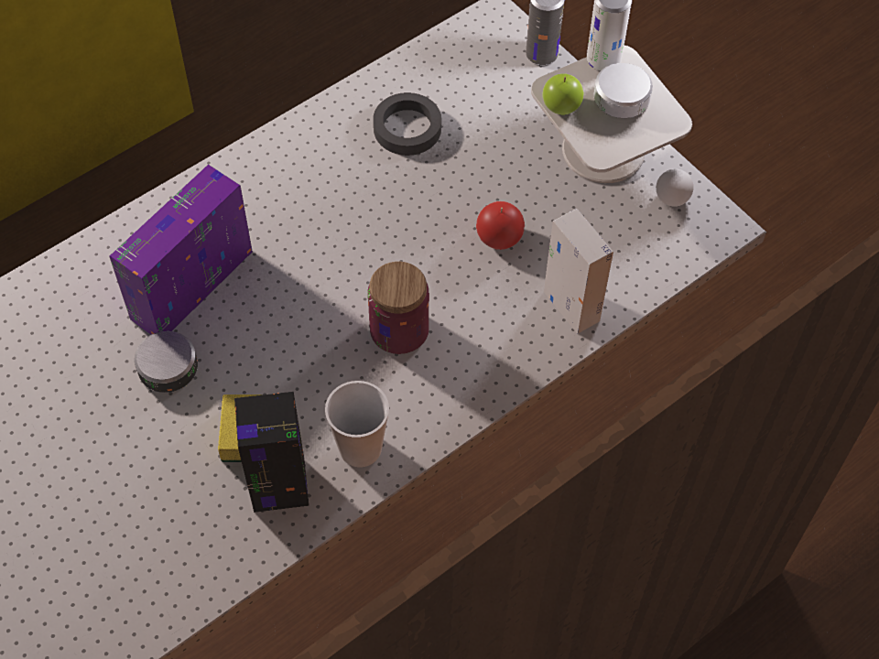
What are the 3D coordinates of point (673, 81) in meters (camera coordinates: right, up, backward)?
(0.560, 0.595, -3.445)

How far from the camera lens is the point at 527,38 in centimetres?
231.6

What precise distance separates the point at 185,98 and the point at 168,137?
9.9cm

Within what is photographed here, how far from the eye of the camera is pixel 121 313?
6.859 ft

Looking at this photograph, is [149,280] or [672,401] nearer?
[672,401]

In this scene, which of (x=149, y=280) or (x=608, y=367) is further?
(x=608, y=367)

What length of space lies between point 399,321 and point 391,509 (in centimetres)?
95.4

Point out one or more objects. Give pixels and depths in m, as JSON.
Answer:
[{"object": "ball", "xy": [674, 188], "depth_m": 2.155}, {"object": "can", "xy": [544, 31], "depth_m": 2.273}]

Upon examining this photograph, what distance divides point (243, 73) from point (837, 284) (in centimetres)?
215.4

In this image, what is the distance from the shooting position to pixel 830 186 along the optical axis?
3.284m

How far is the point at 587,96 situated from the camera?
2.169 m

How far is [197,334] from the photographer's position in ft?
6.802

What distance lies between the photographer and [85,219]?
126.70 inches

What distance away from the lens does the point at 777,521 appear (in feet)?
7.764

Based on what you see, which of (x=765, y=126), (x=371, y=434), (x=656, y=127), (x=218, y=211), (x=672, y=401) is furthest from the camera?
(x=765, y=126)

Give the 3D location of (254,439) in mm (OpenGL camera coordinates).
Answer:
(-228, -136, -1768)

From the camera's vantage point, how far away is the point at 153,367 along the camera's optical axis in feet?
6.574

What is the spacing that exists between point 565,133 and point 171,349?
656mm
